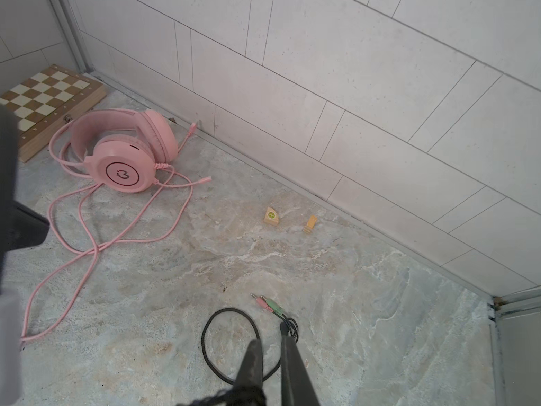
> What move do the gripper fingers need, in their own frame, to reach the pink headphones?
(A) right 24 cm, up 1 cm, forward 34 cm
(B) left 24 cm, up 1 cm, forward 34 cm
B
